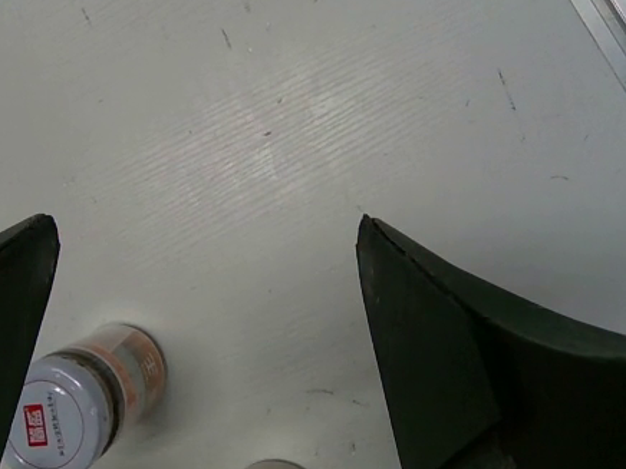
**Is the gripper to the left of the pale lid at [62, 423] in the image? Format: JSON**
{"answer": false}

